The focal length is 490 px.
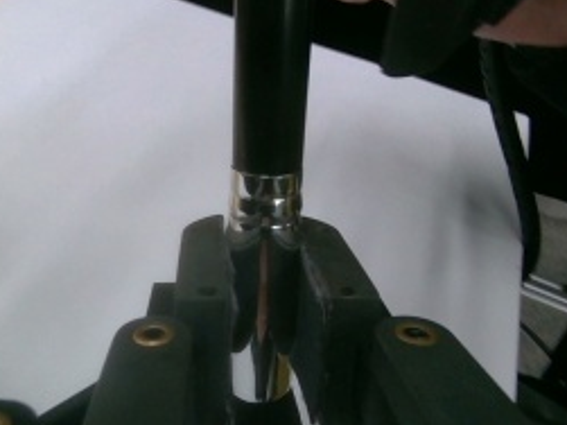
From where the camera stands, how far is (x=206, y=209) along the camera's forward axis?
0.986 feet

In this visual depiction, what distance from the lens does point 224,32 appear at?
47.9 centimetres

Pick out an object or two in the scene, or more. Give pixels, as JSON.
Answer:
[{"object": "makeup brush", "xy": [269, 91]}]

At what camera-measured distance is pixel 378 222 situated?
0.329 meters

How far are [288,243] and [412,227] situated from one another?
270 millimetres

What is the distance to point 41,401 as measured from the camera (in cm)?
19.3

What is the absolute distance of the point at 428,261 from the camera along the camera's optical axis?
12.41 inches

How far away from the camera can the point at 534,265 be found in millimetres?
346

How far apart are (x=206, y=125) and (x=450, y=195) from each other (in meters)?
0.183

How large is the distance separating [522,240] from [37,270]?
0.308m

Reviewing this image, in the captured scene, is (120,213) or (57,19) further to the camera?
(57,19)

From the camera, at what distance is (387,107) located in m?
0.441

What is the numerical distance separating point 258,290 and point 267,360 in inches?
0.50

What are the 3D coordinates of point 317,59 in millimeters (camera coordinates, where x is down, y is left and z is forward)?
(-144, -30, 476)

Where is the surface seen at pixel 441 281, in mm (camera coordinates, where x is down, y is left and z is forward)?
(41, -92, 305)

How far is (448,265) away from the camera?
0.317 meters

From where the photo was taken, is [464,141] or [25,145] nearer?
[25,145]

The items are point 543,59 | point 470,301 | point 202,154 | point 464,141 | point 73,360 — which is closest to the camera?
point 73,360
